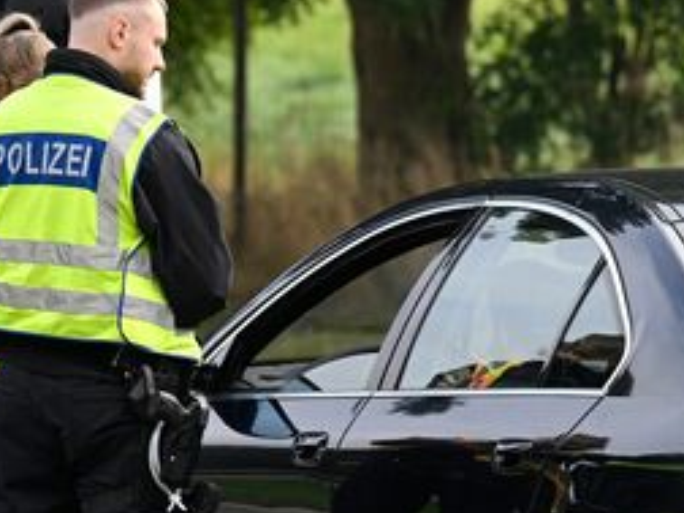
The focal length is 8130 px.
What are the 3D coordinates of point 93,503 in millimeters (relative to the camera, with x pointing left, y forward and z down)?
(460, 15091, 458)

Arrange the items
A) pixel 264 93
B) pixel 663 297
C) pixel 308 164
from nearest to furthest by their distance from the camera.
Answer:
pixel 663 297 < pixel 308 164 < pixel 264 93

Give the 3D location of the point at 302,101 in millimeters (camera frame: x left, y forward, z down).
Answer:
(259, 53571, -1019)

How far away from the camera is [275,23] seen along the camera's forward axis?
4516 centimetres

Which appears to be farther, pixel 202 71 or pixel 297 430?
pixel 202 71

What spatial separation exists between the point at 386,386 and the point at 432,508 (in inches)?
29.6

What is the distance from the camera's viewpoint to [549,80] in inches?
1674

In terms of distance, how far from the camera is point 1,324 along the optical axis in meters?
15.1

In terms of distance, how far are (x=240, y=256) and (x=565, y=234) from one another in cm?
2570

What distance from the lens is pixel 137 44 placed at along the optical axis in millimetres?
15242

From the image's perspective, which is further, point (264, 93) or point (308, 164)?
point (264, 93)

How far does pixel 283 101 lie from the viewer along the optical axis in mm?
58543

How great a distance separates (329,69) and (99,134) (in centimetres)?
5695

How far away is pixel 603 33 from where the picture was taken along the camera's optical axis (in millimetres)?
42384

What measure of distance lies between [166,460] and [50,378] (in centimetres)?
27

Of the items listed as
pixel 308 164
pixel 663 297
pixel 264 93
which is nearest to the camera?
pixel 663 297

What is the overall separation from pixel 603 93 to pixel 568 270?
2680 cm

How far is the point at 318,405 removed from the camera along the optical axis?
16.7 m

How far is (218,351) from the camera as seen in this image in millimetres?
17446

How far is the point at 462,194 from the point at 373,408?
544mm

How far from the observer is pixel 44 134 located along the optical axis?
15.1 m

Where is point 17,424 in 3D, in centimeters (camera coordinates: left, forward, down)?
(60, 1516, 31)

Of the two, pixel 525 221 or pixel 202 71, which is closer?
pixel 525 221
